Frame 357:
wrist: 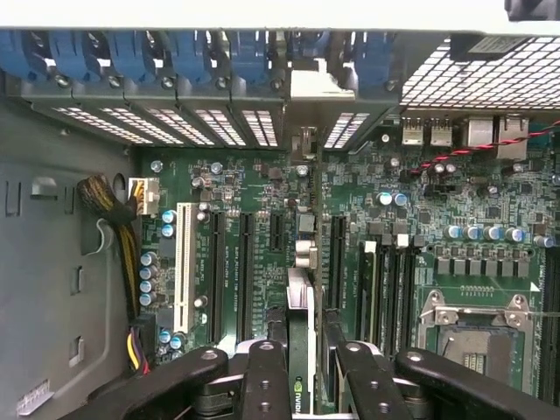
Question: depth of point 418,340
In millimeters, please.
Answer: 228 millimeters.

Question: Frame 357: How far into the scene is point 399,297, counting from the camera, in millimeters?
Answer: 228 millimeters.

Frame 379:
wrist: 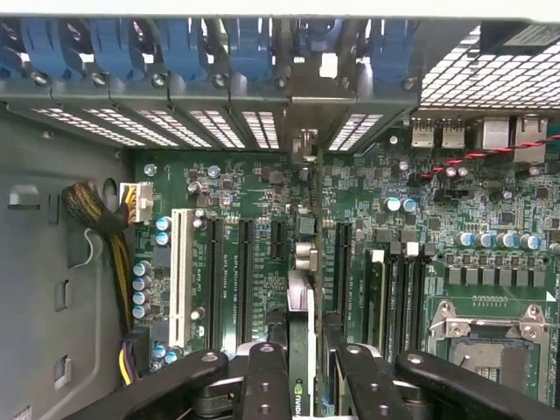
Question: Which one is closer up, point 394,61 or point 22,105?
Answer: Point 394,61.

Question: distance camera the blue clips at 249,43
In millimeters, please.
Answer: 95 millimeters.

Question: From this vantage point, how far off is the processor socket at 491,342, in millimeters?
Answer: 213 millimeters.

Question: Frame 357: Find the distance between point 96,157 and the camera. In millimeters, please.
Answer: 191 millimeters.

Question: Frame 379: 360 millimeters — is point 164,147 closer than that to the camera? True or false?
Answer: True.

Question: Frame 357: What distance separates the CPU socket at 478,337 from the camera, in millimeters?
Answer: 226 millimeters.

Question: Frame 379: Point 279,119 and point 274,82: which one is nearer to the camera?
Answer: Point 274,82.

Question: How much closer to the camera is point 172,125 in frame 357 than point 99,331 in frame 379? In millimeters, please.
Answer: 28 millimeters.

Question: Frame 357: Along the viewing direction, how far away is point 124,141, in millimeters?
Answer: 210 millimeters.

